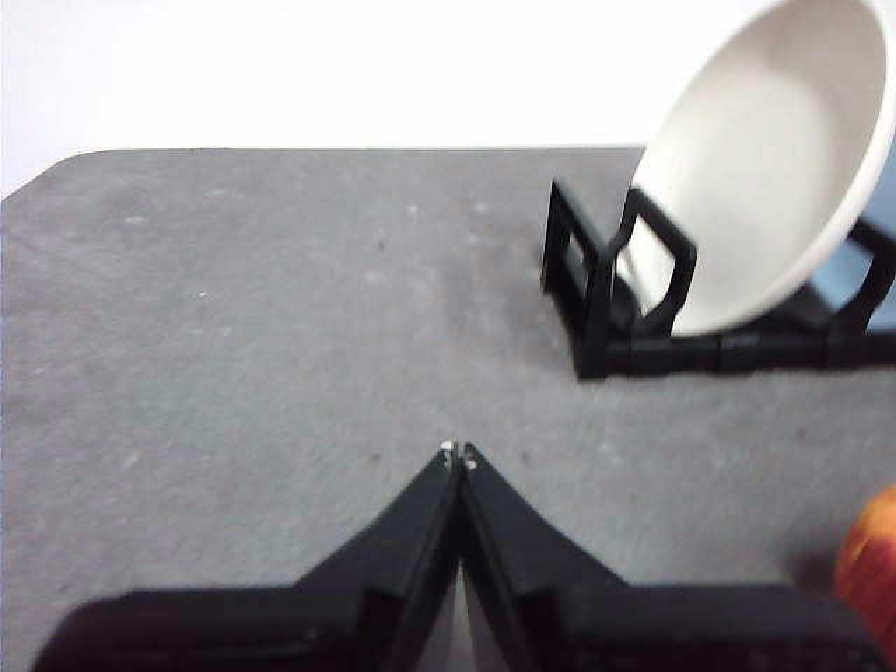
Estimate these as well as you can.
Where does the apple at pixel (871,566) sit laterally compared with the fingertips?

Roughly 13.2cm right for the apple at pixel (871,566).

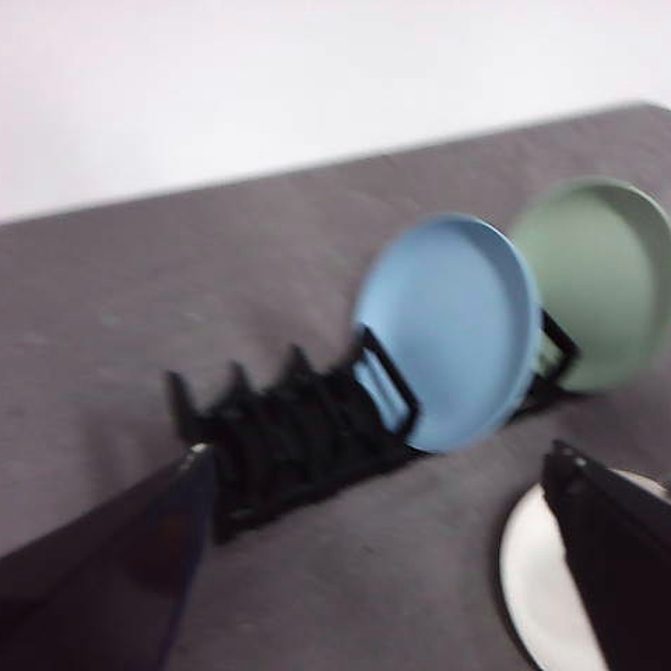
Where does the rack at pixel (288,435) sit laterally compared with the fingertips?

Roughly 8.0cm left for the rack at pixel (288,435).

